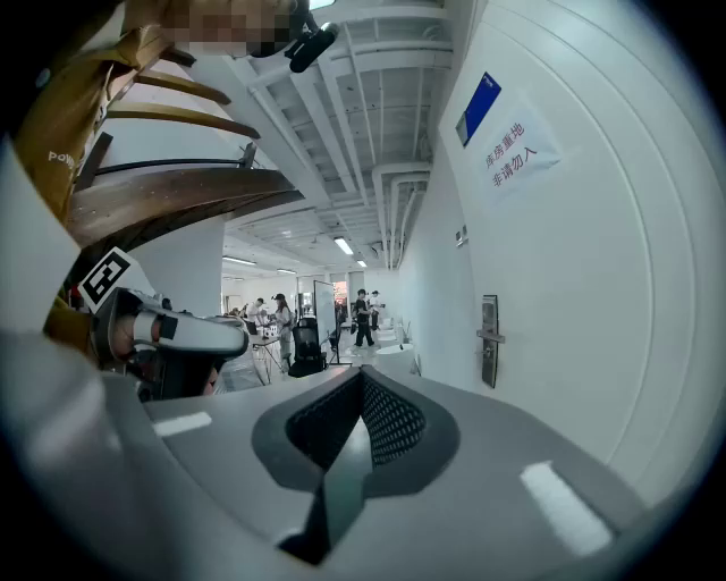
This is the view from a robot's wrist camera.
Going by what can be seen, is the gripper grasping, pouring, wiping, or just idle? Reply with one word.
Idle

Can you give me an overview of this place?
This is a bright indoor workspace with white walls and exposed pipes and beams along a white ceiling. A large white door with a metal handle stands on the right, and several people are standing or walking around in the background. Part of a grey gripper fills the foreground, and someone in a brownish-yellow garment is close by on the left.

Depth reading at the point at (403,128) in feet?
about 4ft

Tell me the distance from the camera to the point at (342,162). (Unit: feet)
about 4ft

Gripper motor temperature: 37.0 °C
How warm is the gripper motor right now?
The gripper motor is at 37.0 °C.

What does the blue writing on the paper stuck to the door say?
The writing is red, not blue.

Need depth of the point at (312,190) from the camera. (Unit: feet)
about 6ft

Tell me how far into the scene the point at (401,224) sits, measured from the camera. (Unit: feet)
about 9ft

